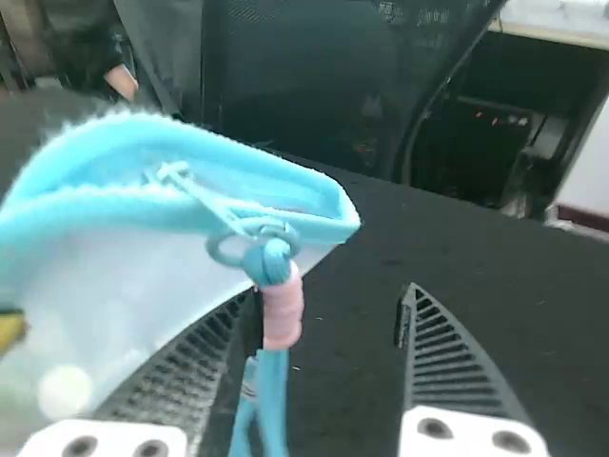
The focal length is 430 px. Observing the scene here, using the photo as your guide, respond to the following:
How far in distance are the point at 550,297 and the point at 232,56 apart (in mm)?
483

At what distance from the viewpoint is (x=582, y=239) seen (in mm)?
380

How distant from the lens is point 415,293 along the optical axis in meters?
0.124

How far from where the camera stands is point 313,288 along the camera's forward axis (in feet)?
1.094

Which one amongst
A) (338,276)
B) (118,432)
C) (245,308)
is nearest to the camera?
(118,432)

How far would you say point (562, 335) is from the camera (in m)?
0.304

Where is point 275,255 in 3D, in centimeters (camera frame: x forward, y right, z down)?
(12.8, -0.7, 0.9)

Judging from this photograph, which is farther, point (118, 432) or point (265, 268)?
point (265, 268)

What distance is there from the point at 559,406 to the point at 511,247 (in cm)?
14.3

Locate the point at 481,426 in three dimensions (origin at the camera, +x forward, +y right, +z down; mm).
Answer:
(70, 30, 32)

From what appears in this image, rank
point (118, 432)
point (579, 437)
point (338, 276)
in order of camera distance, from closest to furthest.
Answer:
point (118, 432)
point (579, 437)
point (338, 276)

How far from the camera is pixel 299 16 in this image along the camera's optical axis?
558 millimetres

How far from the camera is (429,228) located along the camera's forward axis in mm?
388

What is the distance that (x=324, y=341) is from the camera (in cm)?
29.8

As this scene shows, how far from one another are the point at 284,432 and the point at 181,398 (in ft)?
0.600

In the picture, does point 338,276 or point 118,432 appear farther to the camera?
point 338,276

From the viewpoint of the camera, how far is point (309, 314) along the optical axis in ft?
1.034

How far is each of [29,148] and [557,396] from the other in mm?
556

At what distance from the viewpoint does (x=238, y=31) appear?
1.898ft

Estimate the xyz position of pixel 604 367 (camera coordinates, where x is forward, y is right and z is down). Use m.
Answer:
(0.285, 0.203, 0.094)

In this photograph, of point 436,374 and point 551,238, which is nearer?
point 436,374

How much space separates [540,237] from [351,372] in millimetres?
221

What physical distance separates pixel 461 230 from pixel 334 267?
0.125 m
